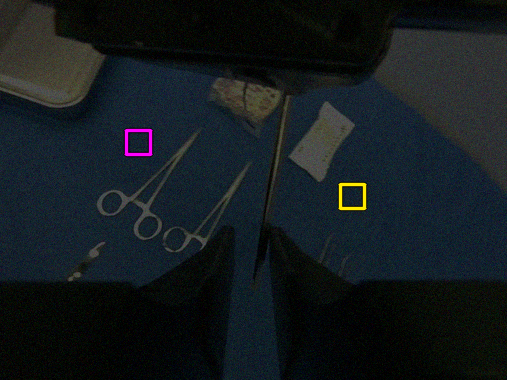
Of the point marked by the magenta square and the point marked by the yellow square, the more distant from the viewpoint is the point marked by the yellow square.
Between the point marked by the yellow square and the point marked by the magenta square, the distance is 12.0 inches.
